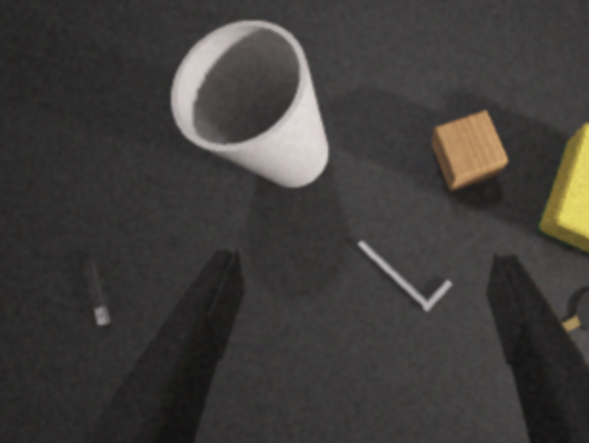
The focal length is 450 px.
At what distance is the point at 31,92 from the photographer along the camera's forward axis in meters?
0.387

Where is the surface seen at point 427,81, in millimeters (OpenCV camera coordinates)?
(90, -97, 292)

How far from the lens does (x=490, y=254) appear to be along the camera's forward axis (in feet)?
0.868

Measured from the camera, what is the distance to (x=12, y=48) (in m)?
0.410

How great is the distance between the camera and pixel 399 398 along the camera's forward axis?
265mm

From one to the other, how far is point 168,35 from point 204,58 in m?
0.167

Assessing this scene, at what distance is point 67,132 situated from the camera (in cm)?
36.4

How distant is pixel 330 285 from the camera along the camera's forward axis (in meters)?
0.287

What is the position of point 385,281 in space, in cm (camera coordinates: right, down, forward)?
(5.7, 3.8, 27.9)

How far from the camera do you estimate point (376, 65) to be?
0.303m

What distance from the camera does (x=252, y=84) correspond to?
10.04 inches
